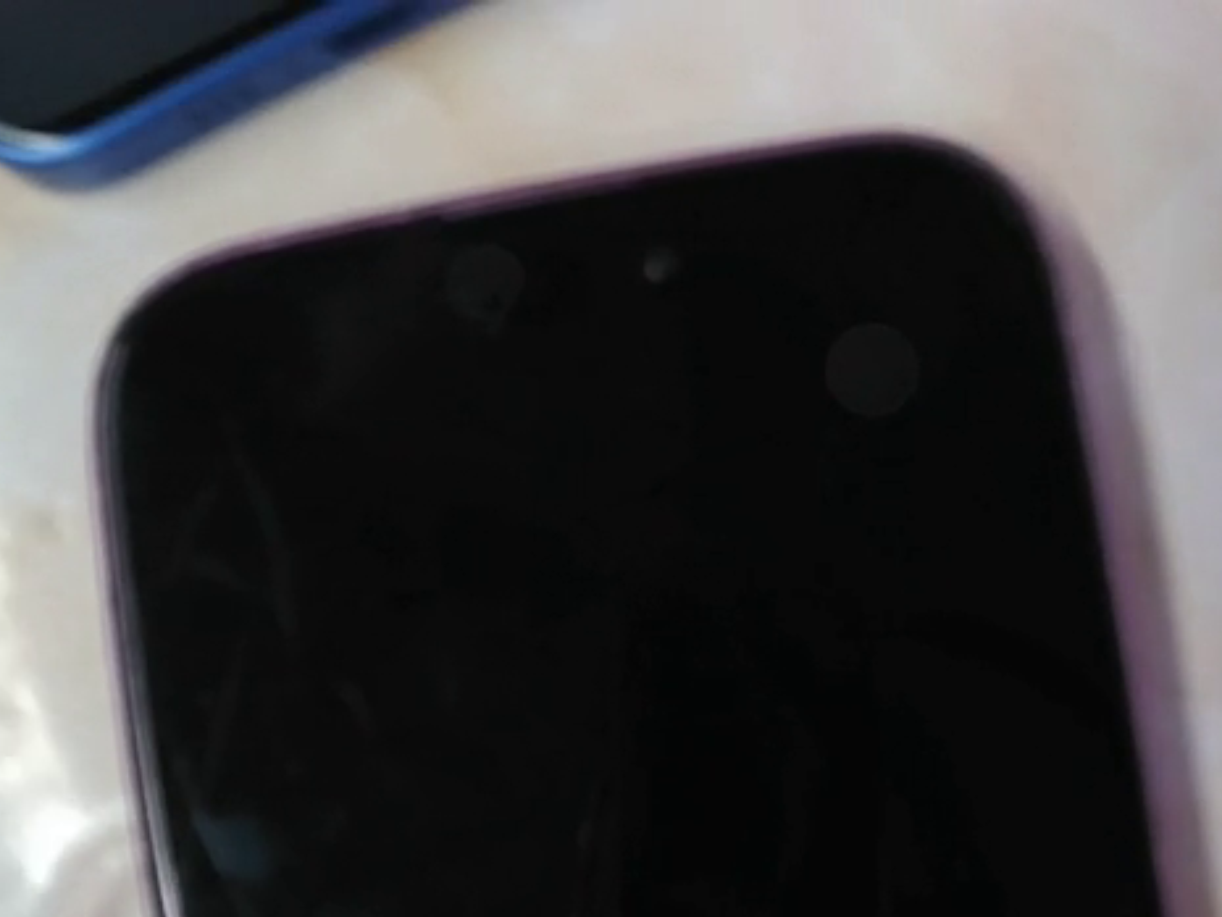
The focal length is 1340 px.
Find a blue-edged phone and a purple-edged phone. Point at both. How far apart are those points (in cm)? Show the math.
Blue-edged phone: pixel (72, 93), depth ≈ 9.6 cm
Purple-edged phone: pixel (645, 815), depth ≈ 8.9 cm
Difference across the image ≈ 7.2 cm
Depth difference = 9.6 − 8.9 = 0.7 cm
Straight-line distance = √(difference across the image² + depth difference²) = √(7.2² + 0.7²) = 7.2 cm
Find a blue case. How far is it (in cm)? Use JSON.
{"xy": [319, 40], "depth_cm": 10.0}
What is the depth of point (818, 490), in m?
0.090
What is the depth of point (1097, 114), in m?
0.102
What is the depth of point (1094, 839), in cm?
8.9
